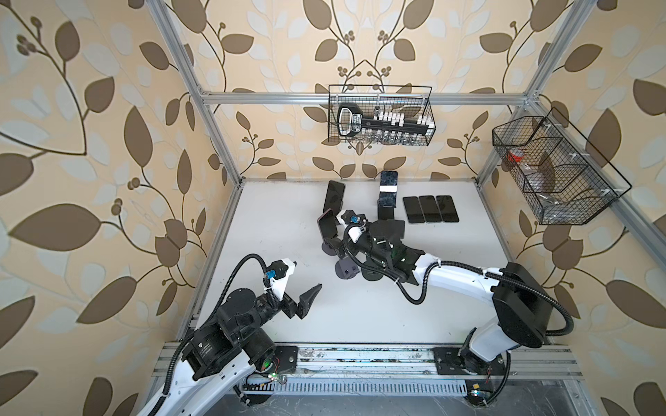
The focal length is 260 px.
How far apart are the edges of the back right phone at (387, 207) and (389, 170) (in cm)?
15.4
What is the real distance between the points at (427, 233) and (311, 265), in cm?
48.9
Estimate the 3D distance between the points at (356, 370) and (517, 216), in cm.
83.0
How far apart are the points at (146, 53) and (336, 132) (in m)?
0.584
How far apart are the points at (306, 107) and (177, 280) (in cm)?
75.6
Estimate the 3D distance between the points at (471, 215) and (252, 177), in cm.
103.7
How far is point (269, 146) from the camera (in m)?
1.123
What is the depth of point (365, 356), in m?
0.762
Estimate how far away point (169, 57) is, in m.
0.812
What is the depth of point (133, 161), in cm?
67.1
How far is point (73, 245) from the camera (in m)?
0.535
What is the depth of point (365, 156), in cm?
116.3
